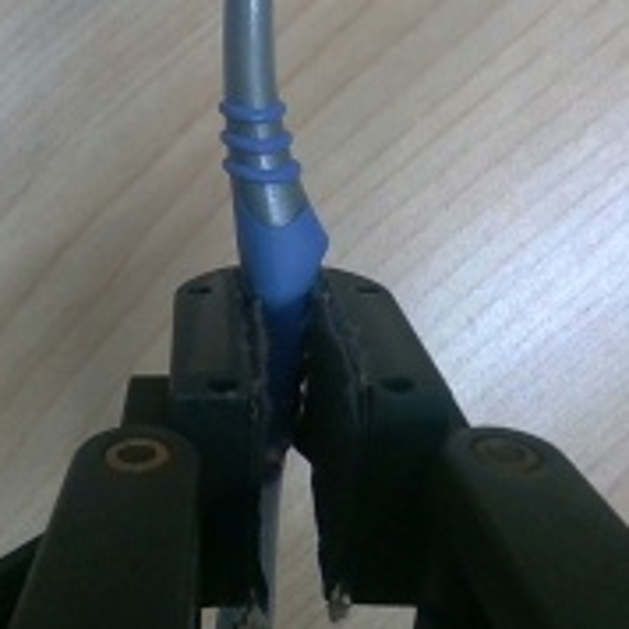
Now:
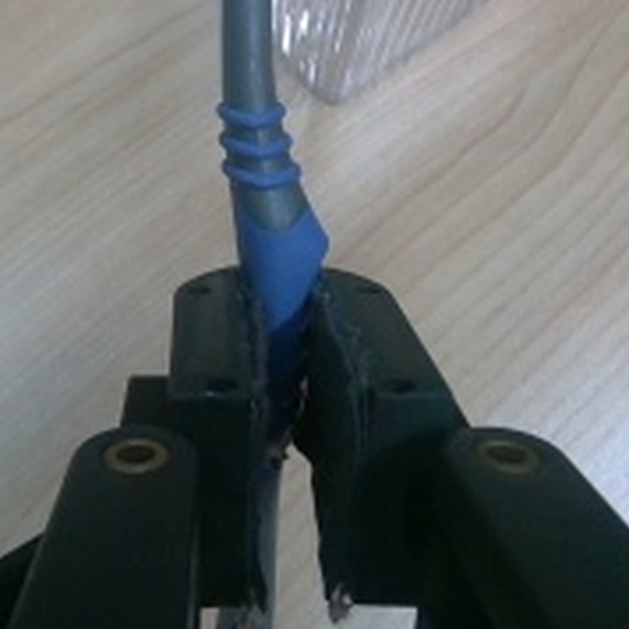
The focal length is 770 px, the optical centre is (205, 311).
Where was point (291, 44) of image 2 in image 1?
out of view
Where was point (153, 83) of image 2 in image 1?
out of view
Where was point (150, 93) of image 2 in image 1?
out of view
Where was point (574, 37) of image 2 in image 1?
out of view
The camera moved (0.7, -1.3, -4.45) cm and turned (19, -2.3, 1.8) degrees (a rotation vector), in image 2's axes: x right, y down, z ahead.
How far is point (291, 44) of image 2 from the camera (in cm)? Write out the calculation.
Same point in image 1: out of view, so can't triangulate
Depth by eye ≈ 21.0 cm
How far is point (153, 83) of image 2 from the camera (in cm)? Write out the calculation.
Same point in image 1: out of view, so can't triangulate
Depth by eye ≈ 22.1 cm
